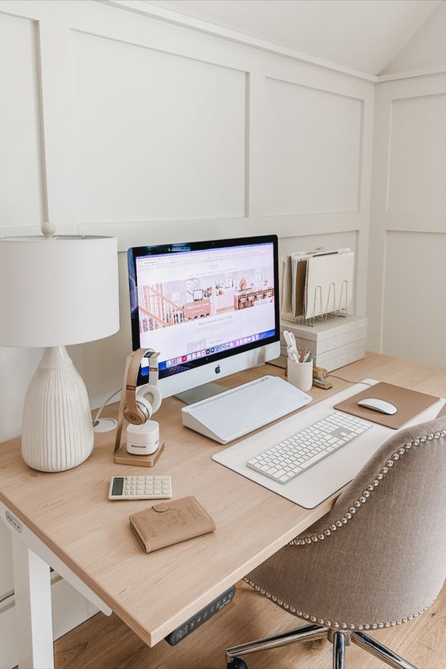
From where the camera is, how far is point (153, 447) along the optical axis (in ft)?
4.18

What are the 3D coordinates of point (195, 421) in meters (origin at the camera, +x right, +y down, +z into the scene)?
(-0.07, 0.22, 1.40)

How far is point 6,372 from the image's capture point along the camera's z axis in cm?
139

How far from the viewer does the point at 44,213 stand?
1428 millimetres

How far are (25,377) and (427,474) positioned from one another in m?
0.98

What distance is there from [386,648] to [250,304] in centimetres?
99

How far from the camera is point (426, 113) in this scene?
237 centimetres

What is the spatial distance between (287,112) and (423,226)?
82 centimetres

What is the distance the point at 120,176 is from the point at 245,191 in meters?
0.55

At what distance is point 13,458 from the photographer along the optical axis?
4.21ft

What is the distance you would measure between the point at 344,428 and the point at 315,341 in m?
0.45

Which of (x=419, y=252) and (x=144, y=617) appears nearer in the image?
(x=144, y=617)

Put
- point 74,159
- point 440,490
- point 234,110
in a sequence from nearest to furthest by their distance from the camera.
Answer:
1. point 440,490
2. point 74,159
3. point 234,110

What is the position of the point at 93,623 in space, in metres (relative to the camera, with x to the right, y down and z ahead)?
(-0.39, 0.87, 1.68)

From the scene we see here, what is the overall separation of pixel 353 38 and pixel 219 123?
2.59ft

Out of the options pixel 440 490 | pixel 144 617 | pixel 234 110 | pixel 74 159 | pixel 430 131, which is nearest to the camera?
pixel 144 617

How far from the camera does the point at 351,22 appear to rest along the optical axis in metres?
2.12

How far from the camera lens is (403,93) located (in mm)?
2410

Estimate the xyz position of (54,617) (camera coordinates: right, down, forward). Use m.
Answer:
(-0.49, 0.81, 1.61)

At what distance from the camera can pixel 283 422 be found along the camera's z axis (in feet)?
4.81

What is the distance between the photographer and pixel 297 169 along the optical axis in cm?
219

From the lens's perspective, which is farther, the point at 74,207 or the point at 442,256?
the point at 442,256
